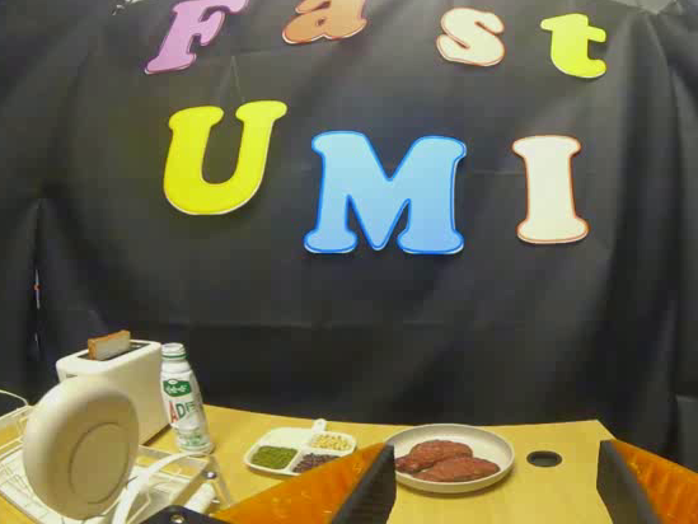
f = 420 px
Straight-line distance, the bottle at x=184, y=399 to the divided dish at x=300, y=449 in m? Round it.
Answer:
The actual distance between the bottle at x=184, y=399 and the divided dish at x=300, y=449 is close to 0.19 m.
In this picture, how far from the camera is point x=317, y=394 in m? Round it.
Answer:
The range from the camera to point x=317, y=394 is 0.86 m.
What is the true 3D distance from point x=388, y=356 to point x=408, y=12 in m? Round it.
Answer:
The estimated distance from point x=408, y=12 to point x=388, y=356 is 1.03 m.
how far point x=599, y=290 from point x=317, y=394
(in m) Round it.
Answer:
Measured in 3D, the distance from point x=599, y=290 to point x=317, y=394 is 0.67 m.
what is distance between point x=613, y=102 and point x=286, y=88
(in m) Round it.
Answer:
A straight line from point x=613, y=102 to point x=286, y=88 would be 0.84 m long.
